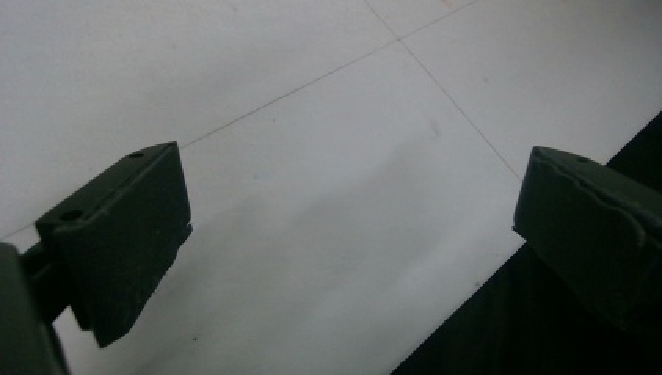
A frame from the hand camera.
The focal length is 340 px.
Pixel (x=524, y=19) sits 19 cm from the camera.
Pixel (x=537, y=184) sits 8 cm from the camera.
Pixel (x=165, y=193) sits 8 cm from the camera.
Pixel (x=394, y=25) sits 17 cm from the camera.
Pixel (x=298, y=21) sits 16 cm from the camera.
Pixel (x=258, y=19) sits 15 cm from the camera.
